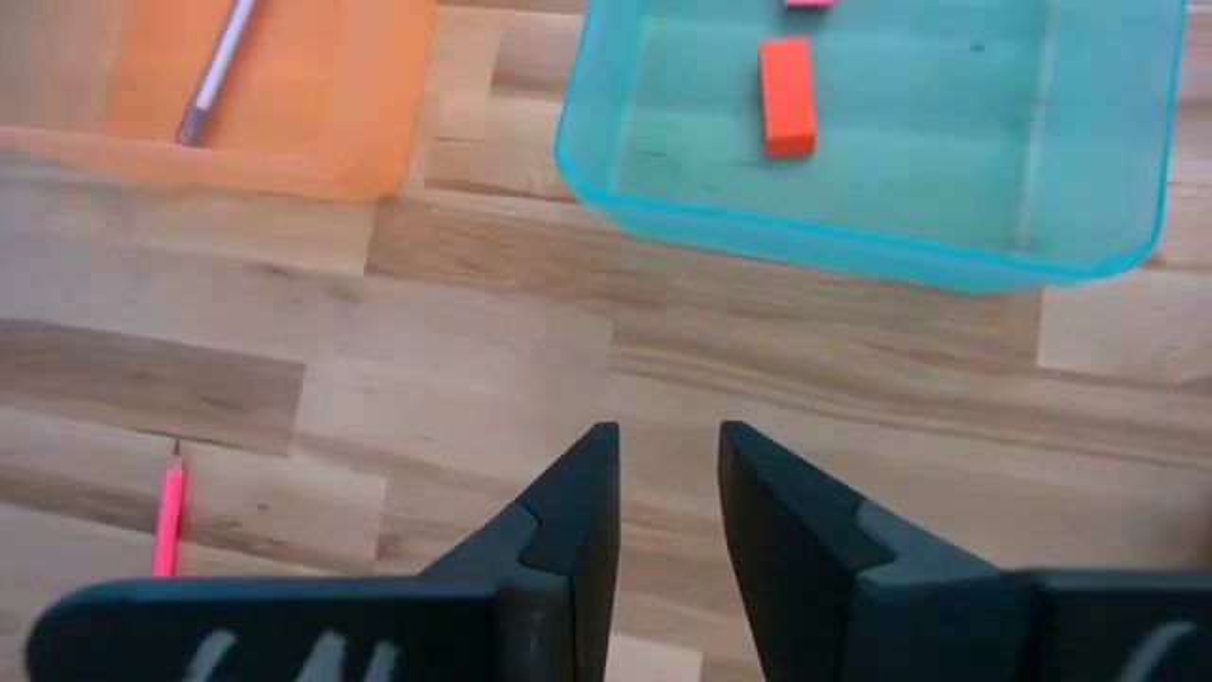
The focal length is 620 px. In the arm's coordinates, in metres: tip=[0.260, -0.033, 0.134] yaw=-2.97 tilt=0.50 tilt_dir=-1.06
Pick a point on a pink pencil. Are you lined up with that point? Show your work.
Pink pencil: pixel (175, 480)
Where the gripper would land: (707, 424)
Offset right in the image ≈ -0.242 m
Offset up in the image ≈ -0.027 m
Image right, in the arm's axes = (cos(yaw), sin(yaw)) = (cos(-2.97), sin(-2.97)) = (-0.985, -0.171)
Image up, in the arm's axes = (-sin(yaw), cos(yaw)) = (0.171, -0.985)
Move = offset right × image right + offset up × image up = -0.242 × (-0.985, -0.171) + (-0.027) × (0.171, -0.985) = (0.234, 0.068) m
Target = tip + move = (0.260, -0.033) + (0.234, 0.068) = (0.494, 0.035) m
Length of the move = √(0.234² + 0.068²) = 0.244 m
Lined up (within 0.02 m)? 0.244 ≥ 0.02, so no
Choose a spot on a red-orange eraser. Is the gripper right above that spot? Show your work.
Red-orange eraser: pixel (788, 107)
Where the gripper would land: (707, 424)
Offset right in the image ≈ 0.035 m
Offset up in the image ≈ 0.132 m
Image right, in the arm's axes = (cos(yaw), sin(yaw)) = (cos(-2.97), sin(-2.97)) = (-0.985, -0.171)
Image up, in the arm's axes = (-sin(yaw), cos(yaw)) = (0.171, -0.985)
Move = offset right × image right + offset up × image up = 0.035 × (-0.985, -0.171) + 0.132 × (0.171, -0.985) = (-0.012, -0.136) m
Target = tip + move = (0.260, -0.033) + (-0.012, -0.136) = (0.248, -0.169) m
Length of the move = √((-0.012)² + (-0.136)²) = 0.137 m
Lined up (within 0.02 m)? 0.137 ≥ 0.02, so no
